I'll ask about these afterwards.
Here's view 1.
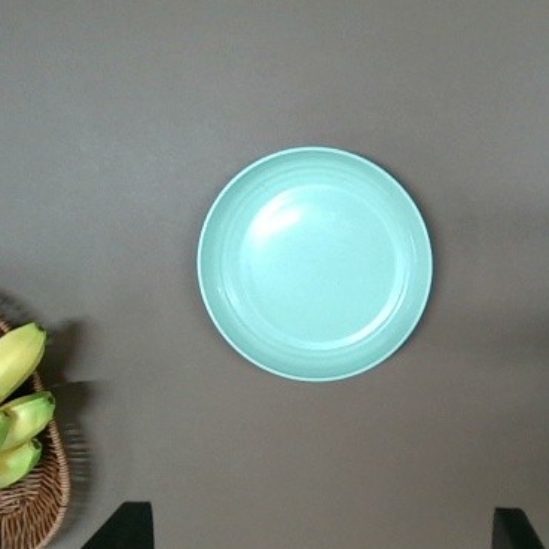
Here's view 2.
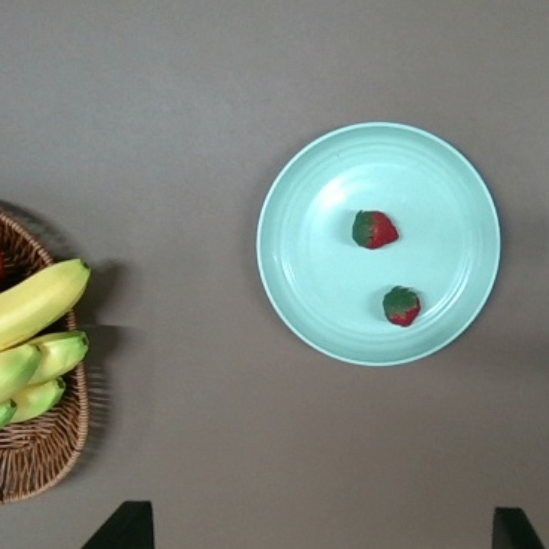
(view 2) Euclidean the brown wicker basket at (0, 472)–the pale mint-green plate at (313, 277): 13.8 inches
